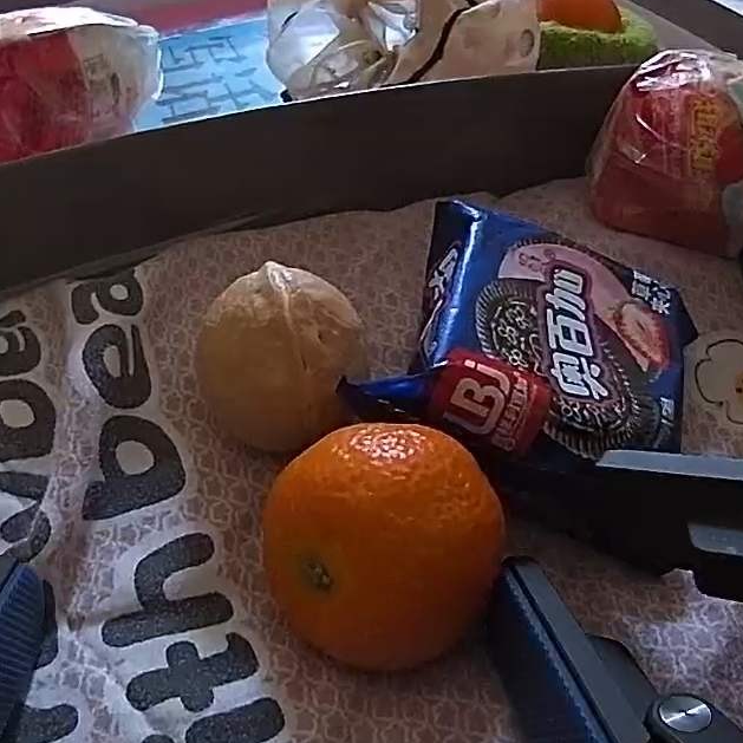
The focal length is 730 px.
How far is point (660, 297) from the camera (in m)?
0.140
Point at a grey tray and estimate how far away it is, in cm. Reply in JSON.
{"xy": [95, 203], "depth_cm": 16.8}
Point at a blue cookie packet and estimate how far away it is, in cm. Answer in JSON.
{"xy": [555, 345], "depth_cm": 12.8}
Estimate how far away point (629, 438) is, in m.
0.117
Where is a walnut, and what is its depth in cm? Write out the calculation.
Pixel: (280, 357)
Opposite edges: (234, 442), (318, 276)
Size in the image = sqrt((318 - 234)**2 + (442 - 276)**2) = 186 px
True size ~ 3.4 cm
Depth = focal length * true size / size in the image = 730 * 3.4 / 186 = 13.3 cm
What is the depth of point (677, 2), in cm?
25.4
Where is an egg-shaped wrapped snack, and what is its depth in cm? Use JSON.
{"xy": [715, 150], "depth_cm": 14.7}
